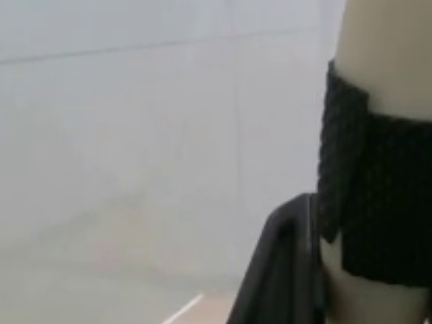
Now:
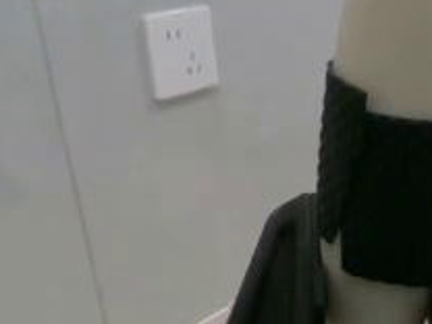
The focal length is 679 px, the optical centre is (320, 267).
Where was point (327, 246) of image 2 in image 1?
on the gripper
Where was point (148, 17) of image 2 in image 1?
out of view
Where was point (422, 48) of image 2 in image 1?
moved
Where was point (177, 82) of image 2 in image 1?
out of view
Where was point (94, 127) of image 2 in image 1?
out of view
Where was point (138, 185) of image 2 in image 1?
out of view
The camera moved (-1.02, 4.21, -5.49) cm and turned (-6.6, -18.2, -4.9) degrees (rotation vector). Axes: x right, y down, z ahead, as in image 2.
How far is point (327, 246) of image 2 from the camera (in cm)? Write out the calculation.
Same point in image 1: it moves with the camera, so can't triangulate
Depth ≈ 10.4 cm
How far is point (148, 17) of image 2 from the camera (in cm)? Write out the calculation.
Same point in image 1: out of view, so can't triangulate
Depth ≈ 56.8 cm
